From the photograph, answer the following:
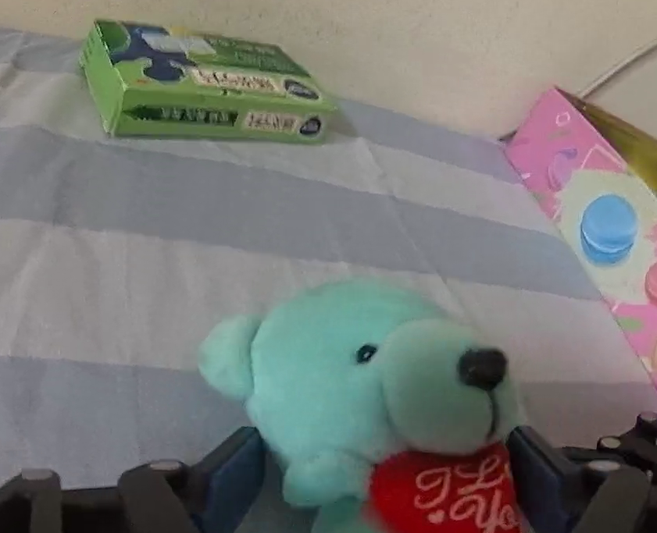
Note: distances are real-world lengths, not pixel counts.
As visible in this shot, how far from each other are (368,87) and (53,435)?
32.6 centimetres

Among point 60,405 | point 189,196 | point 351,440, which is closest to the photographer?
point 351,440

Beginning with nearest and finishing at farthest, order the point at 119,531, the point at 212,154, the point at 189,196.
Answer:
the point at 119,531 → the point at 189,196 → the point at 212,154

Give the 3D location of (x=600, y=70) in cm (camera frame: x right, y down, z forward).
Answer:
(22.4, -16.9, 43.3)

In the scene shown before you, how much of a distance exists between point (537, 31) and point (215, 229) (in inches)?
11.99

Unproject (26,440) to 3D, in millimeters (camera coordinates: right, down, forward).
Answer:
(-82, 45, 136)

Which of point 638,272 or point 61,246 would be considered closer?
point 61,246

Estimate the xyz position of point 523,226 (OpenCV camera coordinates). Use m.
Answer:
(0.122, -0.026, 0.354)

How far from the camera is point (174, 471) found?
0.334 ft

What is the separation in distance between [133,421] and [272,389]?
0.049 m

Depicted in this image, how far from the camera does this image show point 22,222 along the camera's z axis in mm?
188

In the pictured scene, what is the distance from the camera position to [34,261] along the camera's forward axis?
17.9 centimetres

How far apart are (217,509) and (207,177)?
0.173 meters

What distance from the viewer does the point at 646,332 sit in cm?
29.5

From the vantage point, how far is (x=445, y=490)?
0.362 feet

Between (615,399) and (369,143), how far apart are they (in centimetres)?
20.1

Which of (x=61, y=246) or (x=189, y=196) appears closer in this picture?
(x=61, y=246)

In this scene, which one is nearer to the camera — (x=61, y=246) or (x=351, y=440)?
(x=351, y=440)

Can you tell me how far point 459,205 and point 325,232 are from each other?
111mm

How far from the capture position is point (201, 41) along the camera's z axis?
29.6 centimetres

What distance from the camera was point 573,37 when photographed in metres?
0.402

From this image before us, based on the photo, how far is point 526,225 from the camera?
356mm

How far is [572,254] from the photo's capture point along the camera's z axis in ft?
1.163
